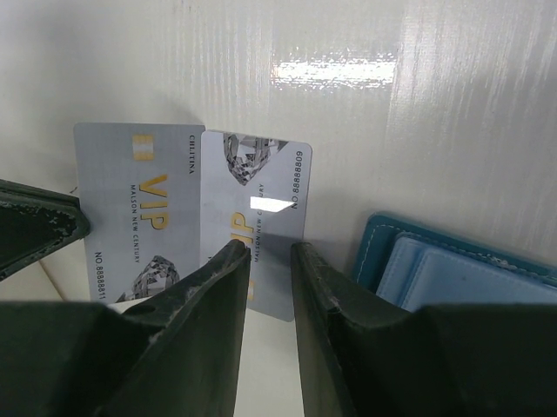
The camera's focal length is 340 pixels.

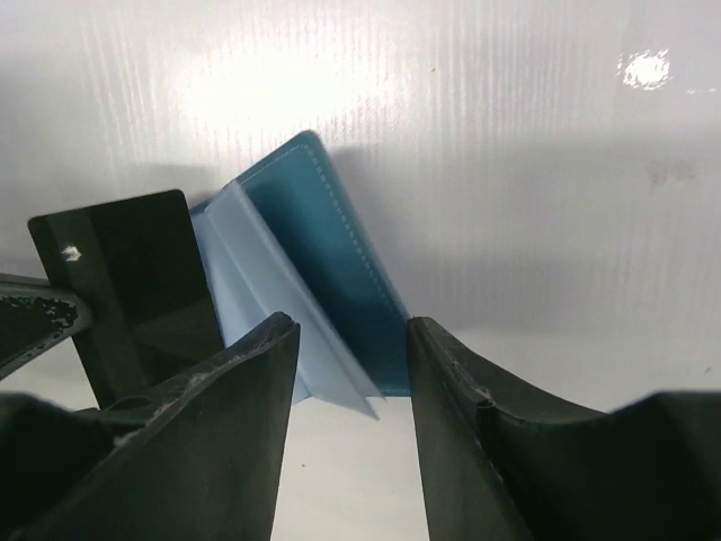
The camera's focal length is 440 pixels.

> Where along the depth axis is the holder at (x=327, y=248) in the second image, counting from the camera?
16.0 cm
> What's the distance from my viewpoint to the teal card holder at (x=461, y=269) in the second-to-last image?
11.4 cm
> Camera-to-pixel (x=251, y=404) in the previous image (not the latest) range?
18.9 cm
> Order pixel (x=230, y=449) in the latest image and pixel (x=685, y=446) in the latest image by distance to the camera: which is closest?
pixel (x=685, y=446) in the latest image
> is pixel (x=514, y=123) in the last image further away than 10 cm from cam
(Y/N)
Y
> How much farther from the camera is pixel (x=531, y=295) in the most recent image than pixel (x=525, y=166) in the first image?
8.5 cm
